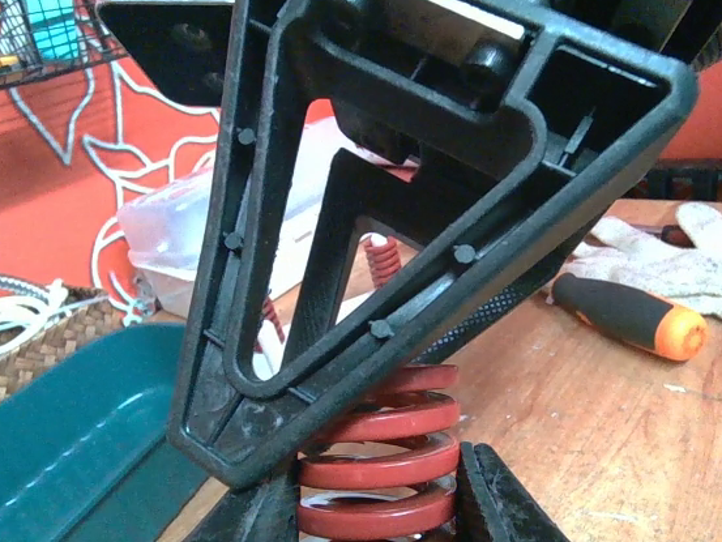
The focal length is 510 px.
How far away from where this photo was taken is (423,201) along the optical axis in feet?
0.427

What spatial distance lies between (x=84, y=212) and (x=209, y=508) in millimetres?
412

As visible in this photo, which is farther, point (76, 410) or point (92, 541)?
point (76, 410)

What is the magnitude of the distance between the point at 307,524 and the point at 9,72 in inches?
18.37

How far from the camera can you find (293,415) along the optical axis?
72 mm

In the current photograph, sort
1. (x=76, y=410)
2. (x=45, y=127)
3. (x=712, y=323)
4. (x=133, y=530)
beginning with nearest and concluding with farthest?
(x=133, y=530)
(x=712, y=323)
(x=76, y=410)
(x=45, y=127)

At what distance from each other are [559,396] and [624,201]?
33.0 centimetres

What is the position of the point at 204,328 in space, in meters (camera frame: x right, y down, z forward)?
(-0.023, 0.008, 0.074)

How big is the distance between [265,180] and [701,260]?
0.421 metres

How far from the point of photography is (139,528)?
0.283 m

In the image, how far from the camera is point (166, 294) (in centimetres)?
56.1

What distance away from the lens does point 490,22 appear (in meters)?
0.062

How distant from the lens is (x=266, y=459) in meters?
0.070

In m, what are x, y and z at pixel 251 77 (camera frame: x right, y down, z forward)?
(-0.016, -0.028, 0.074)

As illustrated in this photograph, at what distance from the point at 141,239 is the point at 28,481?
247 mm

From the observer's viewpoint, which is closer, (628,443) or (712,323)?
(628,443)

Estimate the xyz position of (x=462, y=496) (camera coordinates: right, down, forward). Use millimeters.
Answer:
(17, 37, 81)

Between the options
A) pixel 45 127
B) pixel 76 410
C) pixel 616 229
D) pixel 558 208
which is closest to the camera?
pixel 558 208

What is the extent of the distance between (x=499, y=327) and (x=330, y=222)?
303 millimetres

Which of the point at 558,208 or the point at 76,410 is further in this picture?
the point at 76,410

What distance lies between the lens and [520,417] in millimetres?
315

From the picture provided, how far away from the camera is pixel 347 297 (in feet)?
1.706

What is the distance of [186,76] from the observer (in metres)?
0.137
